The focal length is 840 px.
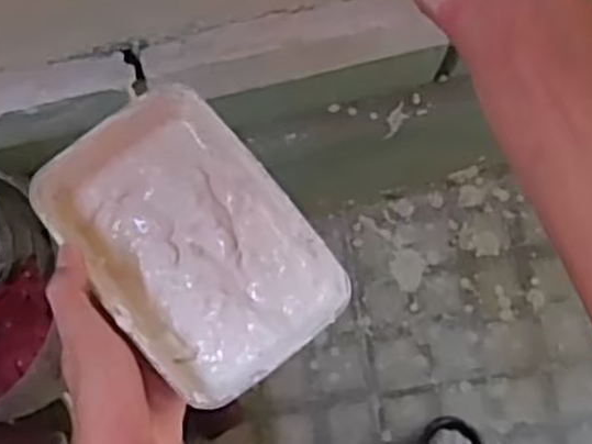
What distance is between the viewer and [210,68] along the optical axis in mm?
709

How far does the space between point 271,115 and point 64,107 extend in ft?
0.999

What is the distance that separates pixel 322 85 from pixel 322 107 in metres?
0.029

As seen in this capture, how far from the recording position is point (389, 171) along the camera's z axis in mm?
1174

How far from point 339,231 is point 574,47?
1.153 metres

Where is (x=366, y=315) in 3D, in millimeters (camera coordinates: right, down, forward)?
(120, 161, 1447)

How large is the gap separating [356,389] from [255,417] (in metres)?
0.176

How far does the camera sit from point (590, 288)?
0.334m

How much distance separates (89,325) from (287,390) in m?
1.010

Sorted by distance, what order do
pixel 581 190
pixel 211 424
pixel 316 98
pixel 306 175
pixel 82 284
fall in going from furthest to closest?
pixel 211 424, pixel 306 175, pixel 316 98, pixel 82 284, pixel 581 190

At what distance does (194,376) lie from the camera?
48.1 centimetres

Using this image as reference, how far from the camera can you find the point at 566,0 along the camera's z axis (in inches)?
12.38

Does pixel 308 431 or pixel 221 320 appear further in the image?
pixel 308 431

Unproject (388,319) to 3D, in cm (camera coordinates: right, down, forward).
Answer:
(15.8, 16.6, 144.4)

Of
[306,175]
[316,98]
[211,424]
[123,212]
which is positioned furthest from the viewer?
[211,424]

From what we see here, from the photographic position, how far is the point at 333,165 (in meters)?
1.145

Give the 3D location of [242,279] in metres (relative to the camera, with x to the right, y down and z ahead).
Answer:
(-0.032, 0.034, 0.495)

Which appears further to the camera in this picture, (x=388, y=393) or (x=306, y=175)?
(x=388, y=393)

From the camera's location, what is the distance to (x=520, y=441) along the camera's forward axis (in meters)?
1.405

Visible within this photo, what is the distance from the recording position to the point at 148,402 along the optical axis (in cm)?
44.9

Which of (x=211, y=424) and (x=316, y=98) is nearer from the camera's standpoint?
(x=316, y=98)

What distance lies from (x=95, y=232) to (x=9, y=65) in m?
0.250

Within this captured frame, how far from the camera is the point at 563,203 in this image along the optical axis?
1.086 ft
